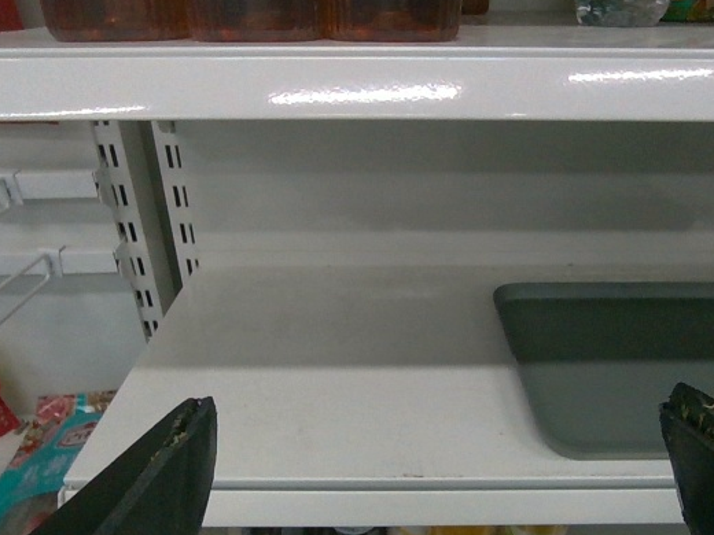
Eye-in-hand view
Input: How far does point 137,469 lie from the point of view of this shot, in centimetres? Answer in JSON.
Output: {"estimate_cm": 7.7}
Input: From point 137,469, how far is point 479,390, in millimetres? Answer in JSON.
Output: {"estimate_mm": 430}
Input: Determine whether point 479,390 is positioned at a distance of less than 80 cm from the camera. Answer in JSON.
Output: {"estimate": true}
